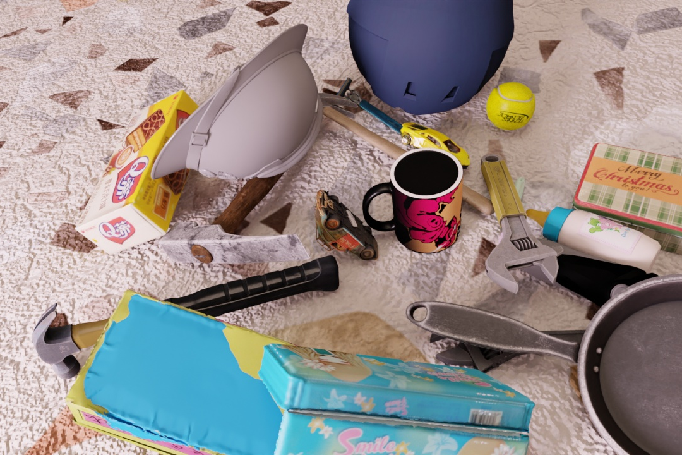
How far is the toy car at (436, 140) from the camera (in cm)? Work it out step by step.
Edges: (400, 130), (469, 158)
Actual size across the line of sight ≈ 10.0 cm
Size in pixels = √((469 − 400)² + (158 − 130)²) = 74 px
Focal length ≈ 580 px
Distance from the camera = focal length × actual size / size in pixels = 580 × 10.0 / 74 = 78.4 cm
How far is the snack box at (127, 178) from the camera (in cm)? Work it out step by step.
Edges: (187, 95), (106, 253)
Actual size across the line of sight ≈ 24.4 cm
Size in pixels = √((187 − 106)² + (253 − 95)²) = 178 px
Distance from the camera = focal length × actual size / size in pixels = 580 × 24.4 / 178 = 79.5 cm
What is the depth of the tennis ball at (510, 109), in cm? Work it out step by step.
Edges: (486, 105), (535, 105)
Actual size across the line of sight ≈ 6.9 cm
Size in pixels = 535 − 486 = 49 px
Distance from the camera = focal length × actual size / size in pixels = 580 × 6.9 / 49 = 81.7 cm
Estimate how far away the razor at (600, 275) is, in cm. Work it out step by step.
Edges: (559, 254), (655, 276)
Actual size across the line of sight ≈ 10.6 cm
Size in pixels = √((655 − 559)² + (276 − 254)²) = 98 px
Distance from the camera = focal length × actual size / size in pixels = 580 × 10.6 / 98 = 62.7 cm
